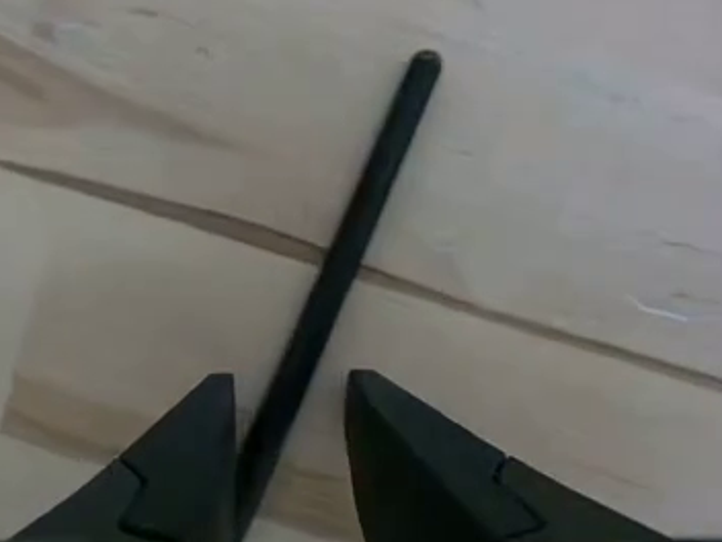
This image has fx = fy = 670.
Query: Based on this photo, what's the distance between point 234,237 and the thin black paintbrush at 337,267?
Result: 0.7 inches
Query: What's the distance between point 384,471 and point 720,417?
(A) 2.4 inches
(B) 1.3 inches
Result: A
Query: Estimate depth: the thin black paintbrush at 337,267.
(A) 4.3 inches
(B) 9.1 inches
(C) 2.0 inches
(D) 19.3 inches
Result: A
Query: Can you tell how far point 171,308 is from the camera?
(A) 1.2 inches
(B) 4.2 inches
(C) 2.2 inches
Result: B
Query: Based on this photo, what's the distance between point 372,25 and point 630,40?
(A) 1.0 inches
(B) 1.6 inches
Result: B
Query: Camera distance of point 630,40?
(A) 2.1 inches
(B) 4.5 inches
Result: B
